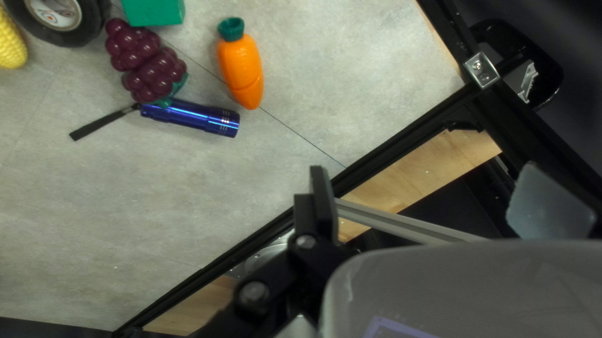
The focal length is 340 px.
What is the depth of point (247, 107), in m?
0.311
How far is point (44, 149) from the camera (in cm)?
33.8
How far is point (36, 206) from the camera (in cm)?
39.6
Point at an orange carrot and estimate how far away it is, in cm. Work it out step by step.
Pixel: (242, 69)
Endpoints: (220, 68), (260, 59)
Apparent size = √((260 - 220)² + (68 - 59)²) = 41 px
Physical size ≈ 3.4 cm
Depth = focal length × physical size / apparent size = 340 × 3.4 / 41 = 28.2 cm
